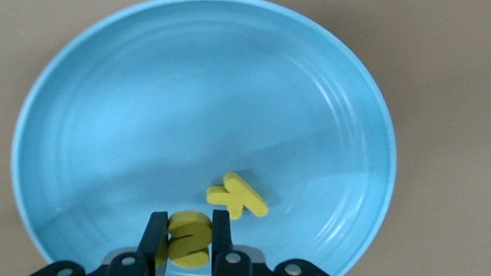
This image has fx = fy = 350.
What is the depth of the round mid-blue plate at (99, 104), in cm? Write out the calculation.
True span ≈ 18.6 cm
Edge pixels: (16, 127), (394, 140)
Span in the image = √((394 - 16)² + (140 - 127)²) = 378 px
Depth = focal length × true span / span in the image = 350 × 18.6 / 378 = 17.2 cm
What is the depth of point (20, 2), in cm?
17.4
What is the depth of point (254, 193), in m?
0.202
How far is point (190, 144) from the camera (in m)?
0.197
